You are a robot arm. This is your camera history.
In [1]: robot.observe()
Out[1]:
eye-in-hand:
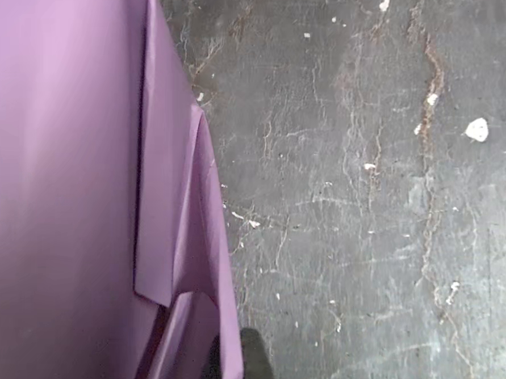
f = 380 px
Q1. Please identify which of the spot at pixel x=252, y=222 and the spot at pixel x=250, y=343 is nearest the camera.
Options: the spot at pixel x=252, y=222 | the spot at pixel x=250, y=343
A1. the spot at pixel x=250, y=343

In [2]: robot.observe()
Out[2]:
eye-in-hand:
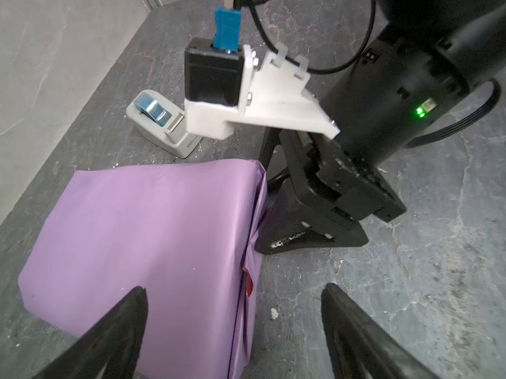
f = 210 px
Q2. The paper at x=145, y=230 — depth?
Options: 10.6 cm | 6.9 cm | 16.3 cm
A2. 16.3 cm

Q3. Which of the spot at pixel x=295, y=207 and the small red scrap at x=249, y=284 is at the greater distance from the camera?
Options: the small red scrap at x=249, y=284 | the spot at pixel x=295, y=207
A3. the small red scrap at x=249, y=284

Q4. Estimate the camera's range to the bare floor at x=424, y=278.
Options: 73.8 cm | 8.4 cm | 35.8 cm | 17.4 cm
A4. 17.4 cm

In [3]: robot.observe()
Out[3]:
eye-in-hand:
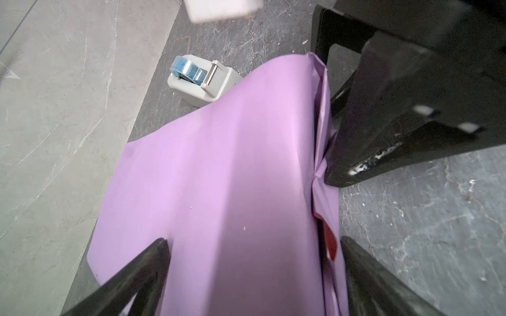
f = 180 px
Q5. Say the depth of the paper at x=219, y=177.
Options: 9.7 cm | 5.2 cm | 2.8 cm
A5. 9.7 cm

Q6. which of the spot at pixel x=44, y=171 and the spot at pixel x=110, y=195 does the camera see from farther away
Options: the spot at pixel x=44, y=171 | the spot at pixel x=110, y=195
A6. the spot at pixel x=44, y=171

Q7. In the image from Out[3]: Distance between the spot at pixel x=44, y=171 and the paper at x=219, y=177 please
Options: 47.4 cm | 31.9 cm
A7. 47.4 cm

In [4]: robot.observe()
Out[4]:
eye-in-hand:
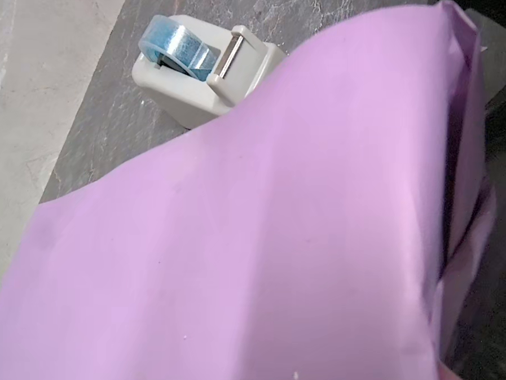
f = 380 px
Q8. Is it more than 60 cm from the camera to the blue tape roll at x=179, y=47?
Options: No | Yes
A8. No

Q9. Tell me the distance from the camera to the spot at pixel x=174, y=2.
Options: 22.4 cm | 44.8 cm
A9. 44.8 cm

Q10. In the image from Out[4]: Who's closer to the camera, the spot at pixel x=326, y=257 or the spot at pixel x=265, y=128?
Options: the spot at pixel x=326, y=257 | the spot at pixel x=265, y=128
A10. the spot at pixel x=326, y=257

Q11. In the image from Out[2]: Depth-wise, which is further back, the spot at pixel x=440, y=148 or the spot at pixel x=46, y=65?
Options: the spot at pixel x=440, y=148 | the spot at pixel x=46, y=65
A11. the spot at pixel x=46, y=65

